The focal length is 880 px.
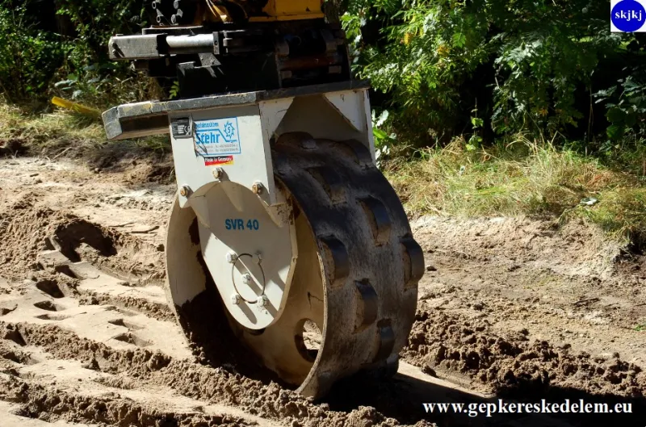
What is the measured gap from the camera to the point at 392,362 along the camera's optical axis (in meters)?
3.94

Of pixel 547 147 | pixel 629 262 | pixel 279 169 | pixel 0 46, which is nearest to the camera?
pixel 279 169

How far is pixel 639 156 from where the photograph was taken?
690cm

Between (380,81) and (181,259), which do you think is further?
(380,81)

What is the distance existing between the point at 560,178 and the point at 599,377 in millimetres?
2681

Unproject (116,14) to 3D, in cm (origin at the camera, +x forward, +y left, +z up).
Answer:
(1030, 240, 232)

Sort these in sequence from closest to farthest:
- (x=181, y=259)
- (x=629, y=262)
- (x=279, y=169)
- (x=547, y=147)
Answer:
(x=279, y=169) → (x=181, y=259) → (x=629, y=262) → (x=547, y=147)

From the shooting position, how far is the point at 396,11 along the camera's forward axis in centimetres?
773

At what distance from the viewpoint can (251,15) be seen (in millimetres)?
3709

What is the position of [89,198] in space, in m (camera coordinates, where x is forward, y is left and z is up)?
(7.46, 1.97, 0.13)

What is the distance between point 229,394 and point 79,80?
24.0ft

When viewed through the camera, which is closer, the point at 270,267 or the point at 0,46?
the point at 270,267

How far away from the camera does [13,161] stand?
8.61m

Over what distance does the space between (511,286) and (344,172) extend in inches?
88.1

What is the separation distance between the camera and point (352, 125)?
12.9 ft

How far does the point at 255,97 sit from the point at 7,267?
322cm

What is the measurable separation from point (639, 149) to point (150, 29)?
4409mm

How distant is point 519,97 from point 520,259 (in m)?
1.52

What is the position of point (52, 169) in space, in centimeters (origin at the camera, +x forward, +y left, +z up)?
(838, 256, 41)

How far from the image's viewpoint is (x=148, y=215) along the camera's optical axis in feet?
23.3

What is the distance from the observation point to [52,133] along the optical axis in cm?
927

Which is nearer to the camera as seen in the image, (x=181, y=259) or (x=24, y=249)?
(x=181, y=259)

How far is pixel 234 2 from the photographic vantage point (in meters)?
3.64
